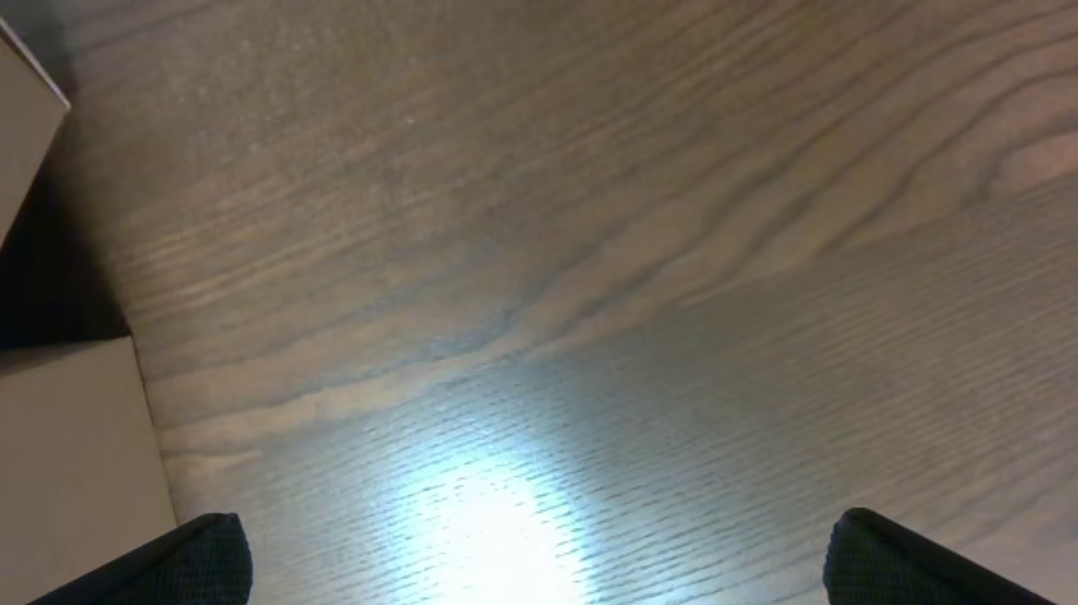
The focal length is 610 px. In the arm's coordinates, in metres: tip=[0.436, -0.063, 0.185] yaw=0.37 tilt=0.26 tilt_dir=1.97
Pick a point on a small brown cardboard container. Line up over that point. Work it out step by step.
Small brown cardboard container: pixel (55, 489)
Going straight down, the gripper lands at: (539, 340)
Gap right in the picture ~ -0.188 m
Gap up in the picture ~ -0.050 m
Picture right, in the arm's axes = (cos(yaw), sin(yaw)) = (cos(0.37), sin(0.37)) = (0.932, 0.362)
Picture up, in the arm's axes = (-sin(yaw), cos(yaw)) = (-0.362, 0.932)
Move = gap right * picture right + gap up * picture up = -0.188 * (0.932, 0.362) + (-0.050) * (-0.362, 0.932) = (-0.157, -0.115) m
New position = tip + move = (0.436, -0.063) + (-0.157, -0.115) = (0.279, -0.178) m
Length of the move = sqrt((-0.157)**2 + (-0.115)**2) = 0.195 m
Lined up before moving (within 0.02 m)? 0.195 >= 0.02, so no
